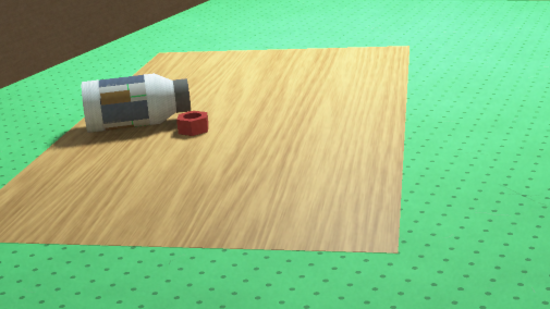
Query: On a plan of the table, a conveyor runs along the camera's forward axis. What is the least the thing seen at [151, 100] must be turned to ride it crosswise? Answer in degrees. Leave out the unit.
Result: 11
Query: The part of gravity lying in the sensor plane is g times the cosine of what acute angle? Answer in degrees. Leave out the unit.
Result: 21
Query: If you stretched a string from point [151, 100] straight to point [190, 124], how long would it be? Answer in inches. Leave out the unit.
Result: 1.7
